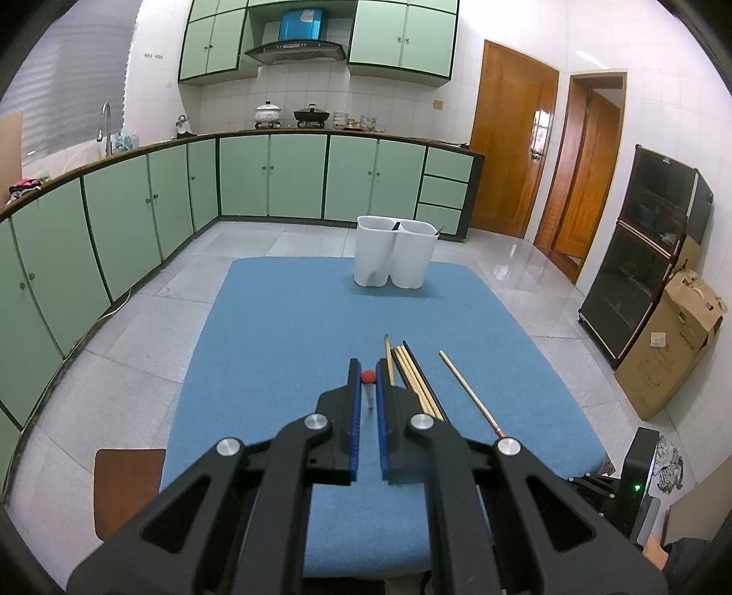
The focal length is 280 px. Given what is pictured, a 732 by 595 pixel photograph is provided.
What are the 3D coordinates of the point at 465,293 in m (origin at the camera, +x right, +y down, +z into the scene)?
(0.211, -0.014, 0.579)

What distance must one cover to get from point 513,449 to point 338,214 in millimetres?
2250

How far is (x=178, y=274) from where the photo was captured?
4.612ft

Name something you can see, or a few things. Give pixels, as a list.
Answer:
- black cabinet (650,256)
- brown stool (128,485)
- cardboard box (673,348)

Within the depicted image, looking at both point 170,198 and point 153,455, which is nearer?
point 153,455

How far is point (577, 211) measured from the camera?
235.9 centimetres

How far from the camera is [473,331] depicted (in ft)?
1.56

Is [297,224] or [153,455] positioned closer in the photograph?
[153,455]

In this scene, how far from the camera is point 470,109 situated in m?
2.06

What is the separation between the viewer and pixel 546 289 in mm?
1803

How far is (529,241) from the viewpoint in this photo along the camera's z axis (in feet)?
9.05

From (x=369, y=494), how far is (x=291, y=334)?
26.0cm

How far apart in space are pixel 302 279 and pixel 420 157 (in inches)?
69.82

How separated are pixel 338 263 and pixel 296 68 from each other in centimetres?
245.7

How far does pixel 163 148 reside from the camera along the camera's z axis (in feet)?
3.83

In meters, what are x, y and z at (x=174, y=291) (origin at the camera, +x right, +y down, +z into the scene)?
(-1.050, -0.044, 1.268)

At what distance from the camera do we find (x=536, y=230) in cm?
262.9
